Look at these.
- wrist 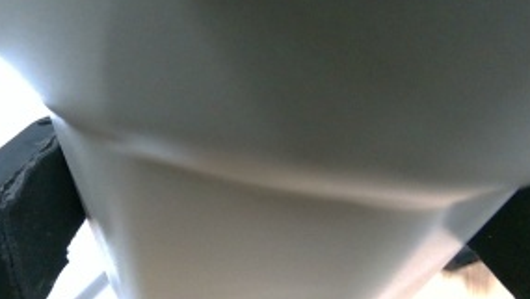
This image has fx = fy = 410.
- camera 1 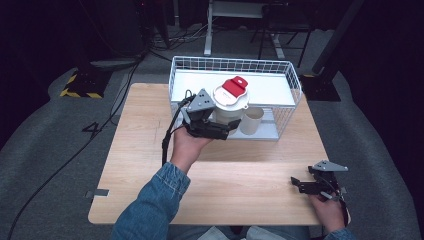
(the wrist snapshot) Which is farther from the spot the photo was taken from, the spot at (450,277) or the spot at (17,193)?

The spot at (450,277).

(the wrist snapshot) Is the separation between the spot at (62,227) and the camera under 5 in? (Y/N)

Y.

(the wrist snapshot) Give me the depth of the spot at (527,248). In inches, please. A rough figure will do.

About 3 in.

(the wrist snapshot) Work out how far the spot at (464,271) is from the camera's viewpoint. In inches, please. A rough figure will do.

About 16 in.

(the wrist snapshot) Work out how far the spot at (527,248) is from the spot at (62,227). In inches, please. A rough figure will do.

About 4 in.

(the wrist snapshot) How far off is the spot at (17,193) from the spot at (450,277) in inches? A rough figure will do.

About 16 in.

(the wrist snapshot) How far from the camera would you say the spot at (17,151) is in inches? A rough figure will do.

About 3 in.

